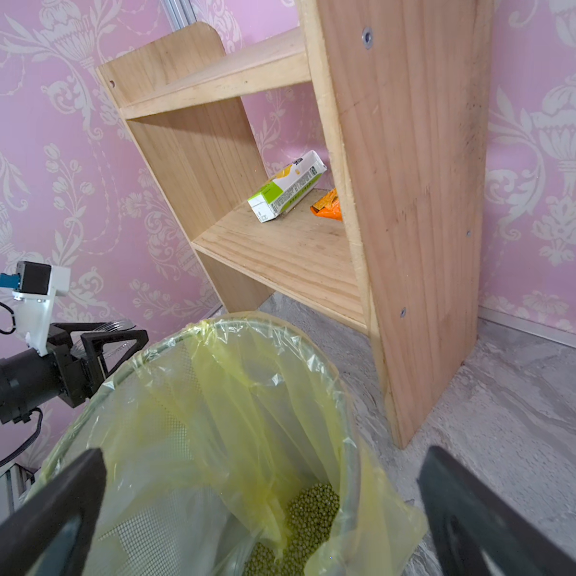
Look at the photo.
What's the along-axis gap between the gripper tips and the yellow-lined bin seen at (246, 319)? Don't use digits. seventeen centimetres
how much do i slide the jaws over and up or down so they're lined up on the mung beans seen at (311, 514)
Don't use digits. right: six centimetres, down: thirty-one centimetres
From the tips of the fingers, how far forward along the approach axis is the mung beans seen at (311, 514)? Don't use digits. sixteen centimetres
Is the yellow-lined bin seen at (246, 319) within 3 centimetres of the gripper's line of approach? no
